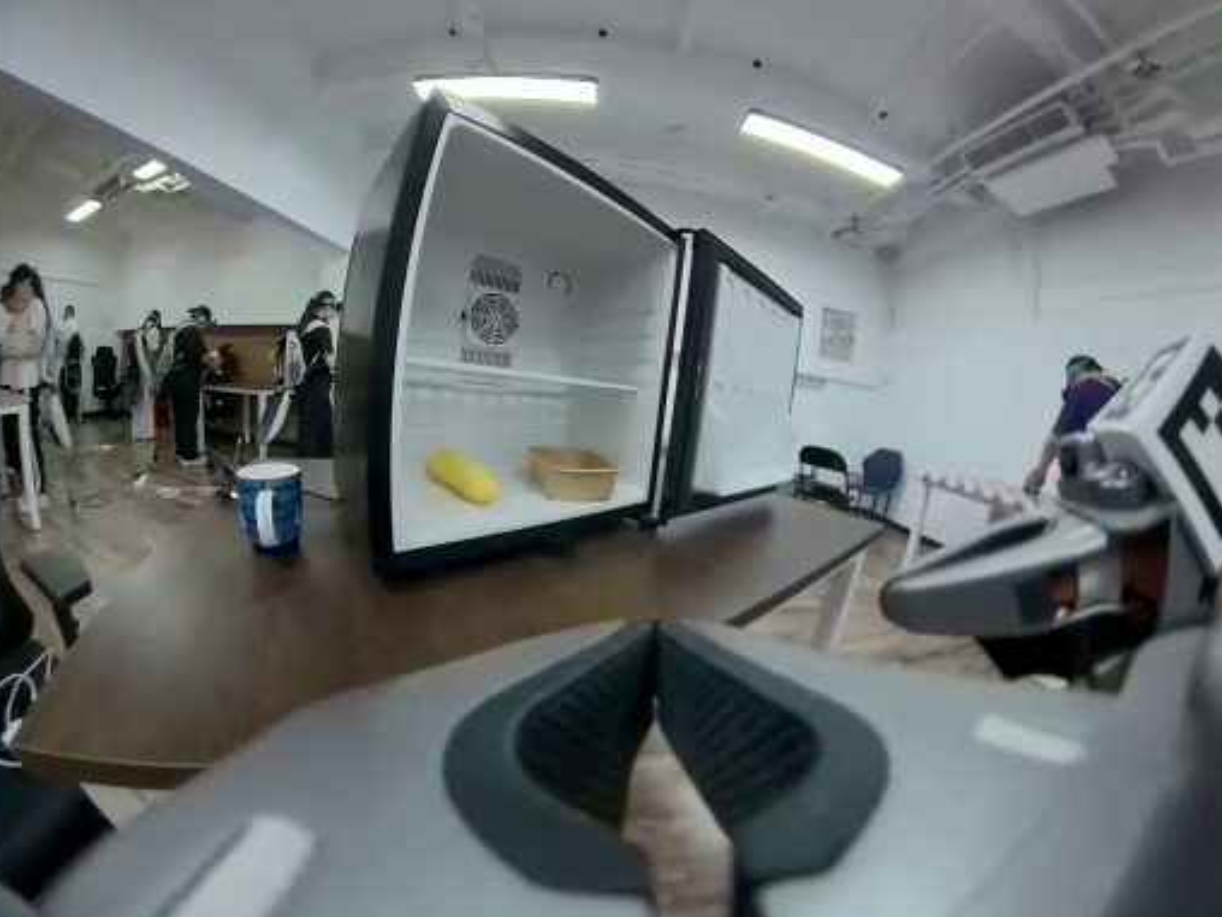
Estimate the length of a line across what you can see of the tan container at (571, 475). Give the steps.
Real size ≈ 11.7 cm
Edges: (532, 474), (614, 474)
Apparent size = 614 - 532 = 82 px
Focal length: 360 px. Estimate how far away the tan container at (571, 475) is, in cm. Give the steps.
Depth = focal length · real size / apparent size = 360 · 11.7 / 82 = 51.4 cm
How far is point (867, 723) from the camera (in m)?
0.044
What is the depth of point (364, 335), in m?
0.287
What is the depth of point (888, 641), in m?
1.401
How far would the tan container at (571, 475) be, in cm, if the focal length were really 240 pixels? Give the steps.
Depth = focal length · real size / apparent size = 240 · 11.7 / 82 = 34.2 cm
